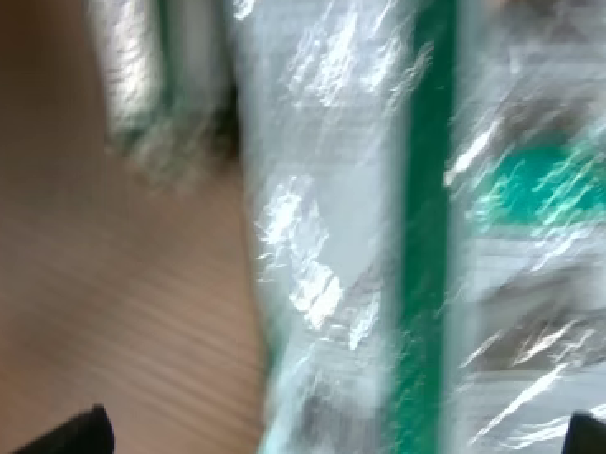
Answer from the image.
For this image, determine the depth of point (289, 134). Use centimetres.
Estimated at 18.8 centimetres.
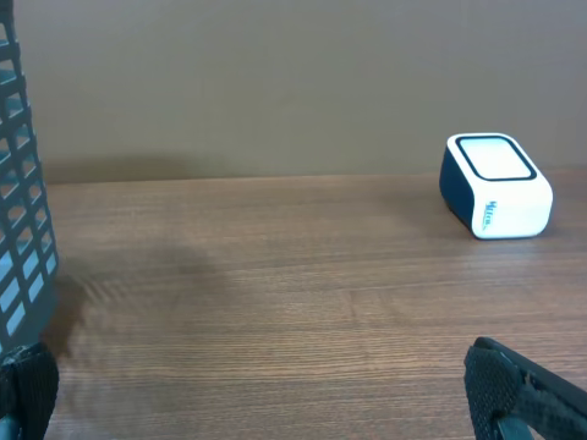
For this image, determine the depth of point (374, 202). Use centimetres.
Estimated at 54.5 centimetres.
